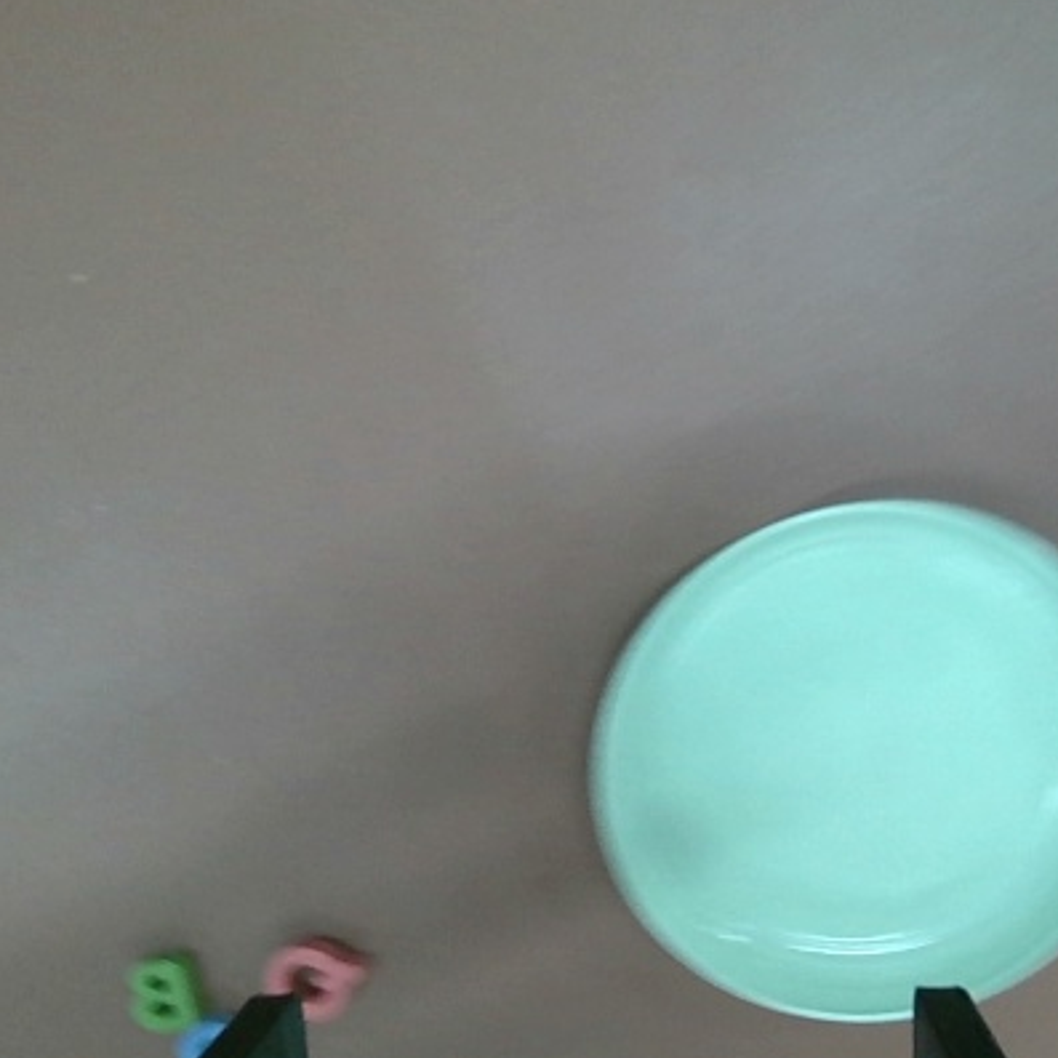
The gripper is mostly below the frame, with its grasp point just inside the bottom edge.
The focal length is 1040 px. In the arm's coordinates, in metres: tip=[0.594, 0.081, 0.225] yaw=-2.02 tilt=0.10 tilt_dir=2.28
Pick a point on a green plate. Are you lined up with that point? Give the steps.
Green plate: pixel (875, 763)
Going straight down, the gripper lands at: (667, 670)
Offset right in the image ~ 0.079 m
Offset up in the image ~ -0.039 m
Image right, in the arm's axes = (cos(yaw), sin(yaw)) = (cos(-2.02), sin(-2.02)) = (-0.434, -0.901)
Image up, in the arm's axes = (-sin(yaw), cos(yaw)) = (0.901, -0.434)
Move = offset right * image right + offset up * image up = 0.079 * (-0.434, -0.901) + (-0.039) * (0.901, -0.434) = (-0.069, -0.054) m
New position = tip + move = (0.594, 0.081) + (-0.069, -0.054) = (0.525, 0.027) m
Length of the move = sqrt((-0.069)**2 + (-0.054)**2) = 0.088 m
Lined up (within 0.02 m)? 0.088 >= 0.02, so no
